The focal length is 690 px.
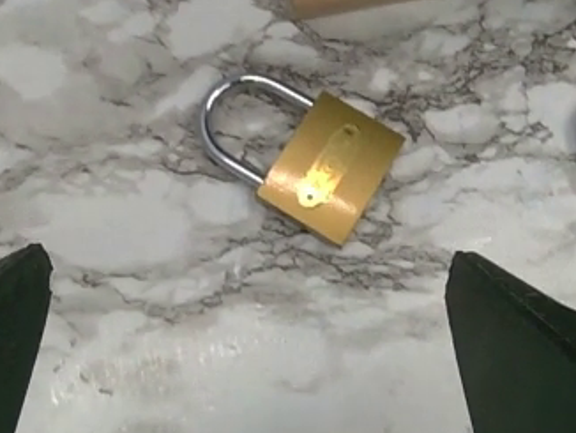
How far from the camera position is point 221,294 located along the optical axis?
342 mm

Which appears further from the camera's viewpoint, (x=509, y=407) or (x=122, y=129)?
(x=122, y=129)

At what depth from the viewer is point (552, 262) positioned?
1.165 feet

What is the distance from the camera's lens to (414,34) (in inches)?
15.01

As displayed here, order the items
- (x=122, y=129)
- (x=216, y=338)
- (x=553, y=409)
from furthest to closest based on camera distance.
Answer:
1. (x=122, y=129)
2. (x=216, y=338)
3. (x=553, y=409)

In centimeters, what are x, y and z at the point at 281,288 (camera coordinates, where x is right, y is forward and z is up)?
(-0.3, 34.5, -3.5)

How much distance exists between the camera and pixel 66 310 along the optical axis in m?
0.336

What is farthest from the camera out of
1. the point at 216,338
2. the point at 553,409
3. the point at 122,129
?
the point at 122,129

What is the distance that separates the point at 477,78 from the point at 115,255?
21.4cm

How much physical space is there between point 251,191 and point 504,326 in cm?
25.0

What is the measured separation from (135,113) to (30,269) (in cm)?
23.4

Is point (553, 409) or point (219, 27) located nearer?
point (553, 409)

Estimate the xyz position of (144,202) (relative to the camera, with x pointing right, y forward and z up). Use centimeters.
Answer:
(-7.3, 35.1, 0.7)

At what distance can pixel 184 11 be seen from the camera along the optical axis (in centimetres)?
37.7

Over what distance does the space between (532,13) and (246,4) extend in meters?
0.162

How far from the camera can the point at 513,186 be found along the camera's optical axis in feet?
1.193

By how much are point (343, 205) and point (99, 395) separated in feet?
0.481

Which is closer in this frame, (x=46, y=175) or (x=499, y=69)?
(x=46, y=175)

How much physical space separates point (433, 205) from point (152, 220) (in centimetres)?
14.4

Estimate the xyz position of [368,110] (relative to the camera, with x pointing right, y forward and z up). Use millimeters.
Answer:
(43, 369, 57)

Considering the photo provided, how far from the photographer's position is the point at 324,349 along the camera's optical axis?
33.9 cm

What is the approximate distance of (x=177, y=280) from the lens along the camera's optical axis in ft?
1.124

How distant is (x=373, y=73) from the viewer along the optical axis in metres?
0.374
